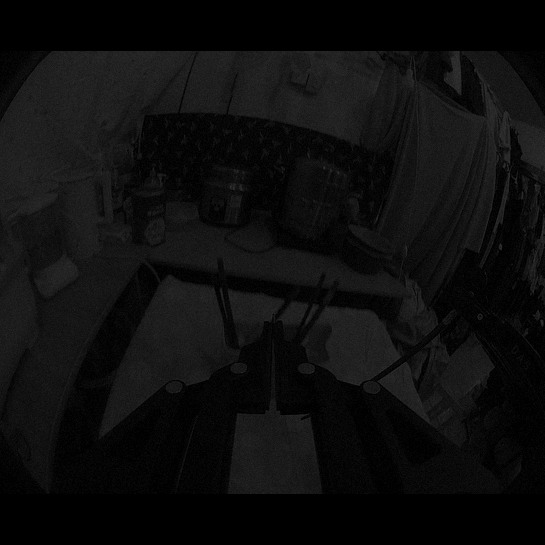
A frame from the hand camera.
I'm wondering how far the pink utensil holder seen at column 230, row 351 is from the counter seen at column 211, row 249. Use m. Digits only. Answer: 0.512
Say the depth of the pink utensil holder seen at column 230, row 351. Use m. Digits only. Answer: 0.252
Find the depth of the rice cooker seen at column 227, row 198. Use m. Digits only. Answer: 0.791
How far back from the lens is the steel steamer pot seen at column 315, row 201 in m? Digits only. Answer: 0.748
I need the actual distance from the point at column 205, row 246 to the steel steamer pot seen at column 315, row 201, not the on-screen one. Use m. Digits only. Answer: 0.437
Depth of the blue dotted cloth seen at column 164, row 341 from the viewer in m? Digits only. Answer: 0.373
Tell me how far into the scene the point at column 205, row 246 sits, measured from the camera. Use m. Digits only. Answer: 0.708
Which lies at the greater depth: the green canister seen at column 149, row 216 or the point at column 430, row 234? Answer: point at column 430, row 234
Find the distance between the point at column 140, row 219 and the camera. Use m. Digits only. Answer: 0.548
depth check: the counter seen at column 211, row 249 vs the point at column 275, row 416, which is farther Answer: counter seen at column 211, row 249
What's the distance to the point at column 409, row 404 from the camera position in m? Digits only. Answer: 0.358
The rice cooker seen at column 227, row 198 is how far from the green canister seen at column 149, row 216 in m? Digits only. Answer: 0.334
